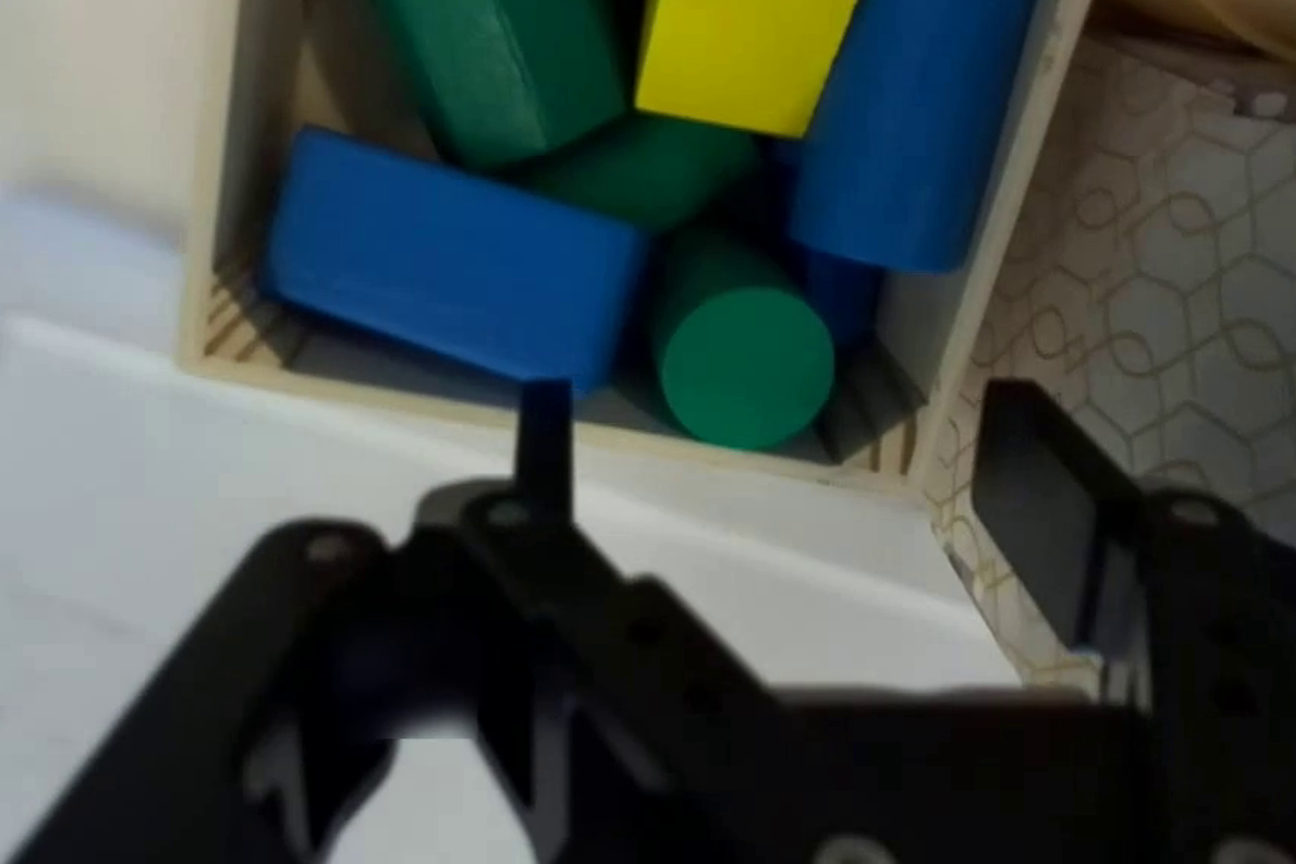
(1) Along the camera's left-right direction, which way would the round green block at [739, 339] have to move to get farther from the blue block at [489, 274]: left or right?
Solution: right
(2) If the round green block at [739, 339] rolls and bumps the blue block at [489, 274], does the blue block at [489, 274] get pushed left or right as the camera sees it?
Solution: left
